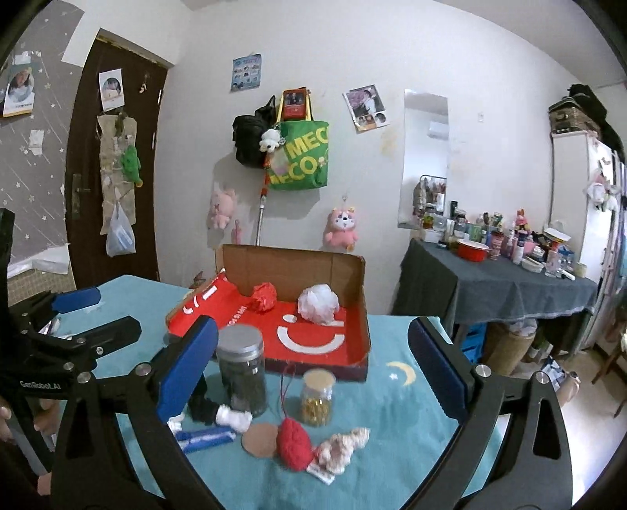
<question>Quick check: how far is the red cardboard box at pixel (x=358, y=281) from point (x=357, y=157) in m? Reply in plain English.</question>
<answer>Just about 0.98 metres.</answer>
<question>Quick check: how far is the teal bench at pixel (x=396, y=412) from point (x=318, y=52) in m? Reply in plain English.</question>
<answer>Just about 1.73 metres.</answer>
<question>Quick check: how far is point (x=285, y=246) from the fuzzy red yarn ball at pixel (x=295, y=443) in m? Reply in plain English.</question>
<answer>Just about 1.33 metres.</answer>
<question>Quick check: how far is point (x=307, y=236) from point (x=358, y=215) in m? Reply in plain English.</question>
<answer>Just about 0.33 metres.</answer>
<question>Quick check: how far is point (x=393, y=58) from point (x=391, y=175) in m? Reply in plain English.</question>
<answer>Just about 0.80 metres.</answer>
